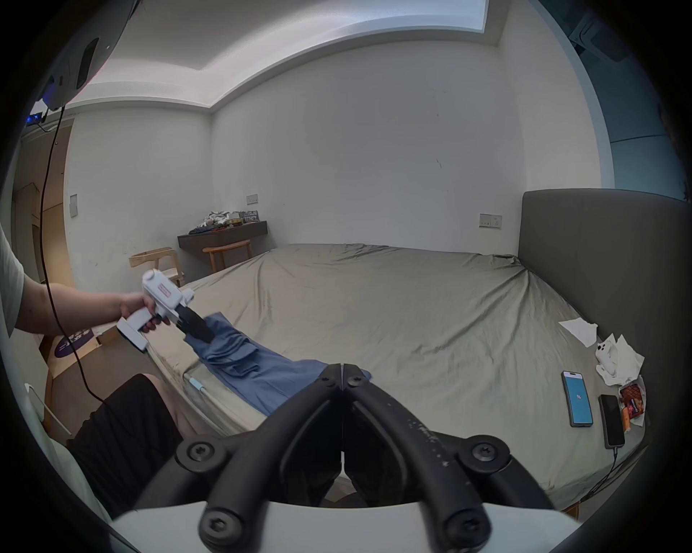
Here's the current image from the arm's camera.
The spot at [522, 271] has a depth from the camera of 29.8 inches.
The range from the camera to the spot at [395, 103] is 45.7 inches.
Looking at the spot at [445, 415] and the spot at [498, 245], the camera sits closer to the spot at [445, 415].
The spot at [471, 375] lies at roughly 11.8 inches from the camera.
